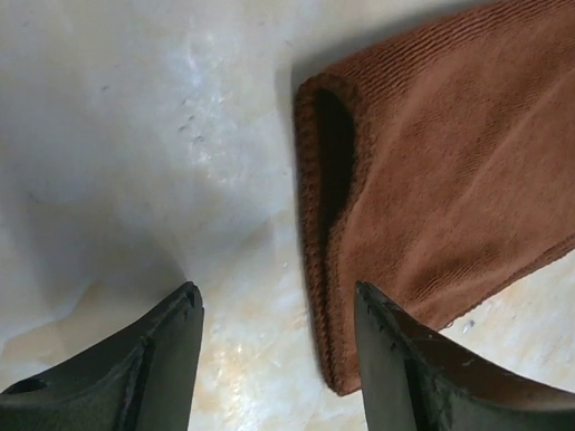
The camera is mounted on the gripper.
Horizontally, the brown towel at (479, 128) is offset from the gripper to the right.
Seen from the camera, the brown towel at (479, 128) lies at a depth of 18.7 cm.
